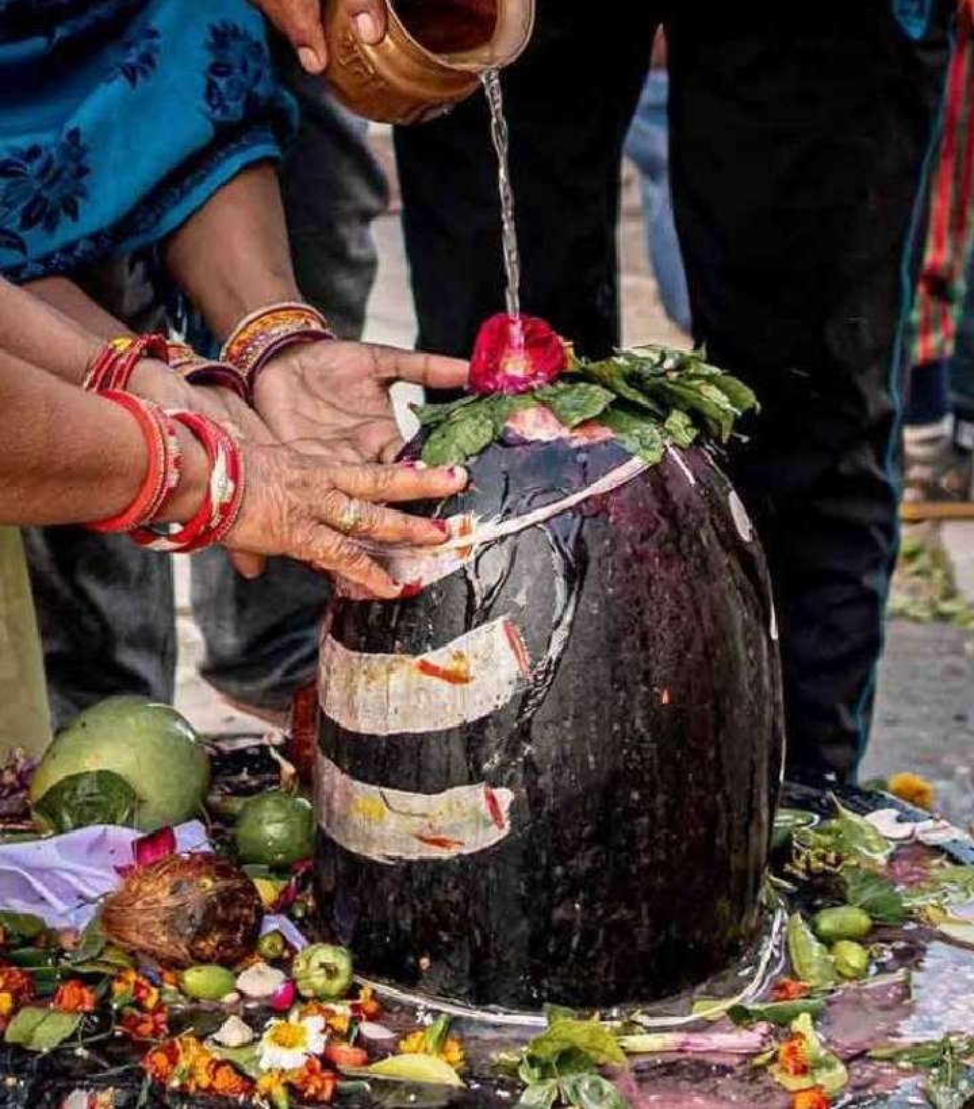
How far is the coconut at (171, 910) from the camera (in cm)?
203.5
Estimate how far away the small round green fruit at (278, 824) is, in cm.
229.3
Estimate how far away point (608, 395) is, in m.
2.066
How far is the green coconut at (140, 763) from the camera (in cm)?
231.4
